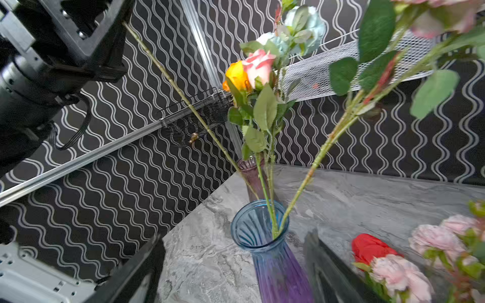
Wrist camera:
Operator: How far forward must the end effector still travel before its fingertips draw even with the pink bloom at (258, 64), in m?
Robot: Approx. 0.225 m.
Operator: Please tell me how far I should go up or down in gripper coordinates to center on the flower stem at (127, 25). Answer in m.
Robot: 0.117 m up.
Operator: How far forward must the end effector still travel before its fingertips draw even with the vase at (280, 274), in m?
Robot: Approx. 0.104 m.
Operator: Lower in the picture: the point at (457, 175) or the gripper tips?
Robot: The gripper tips.
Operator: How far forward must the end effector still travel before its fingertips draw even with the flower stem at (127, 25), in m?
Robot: Approx. 0.155 m.
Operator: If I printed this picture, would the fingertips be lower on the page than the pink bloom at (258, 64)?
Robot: Yes.
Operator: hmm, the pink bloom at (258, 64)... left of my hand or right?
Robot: Right.
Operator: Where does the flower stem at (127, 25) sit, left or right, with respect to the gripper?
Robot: Left.
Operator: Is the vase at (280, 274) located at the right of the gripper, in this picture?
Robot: Yes.
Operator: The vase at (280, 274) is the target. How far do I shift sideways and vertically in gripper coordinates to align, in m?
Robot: 0.074 m right / 0.213 m down.
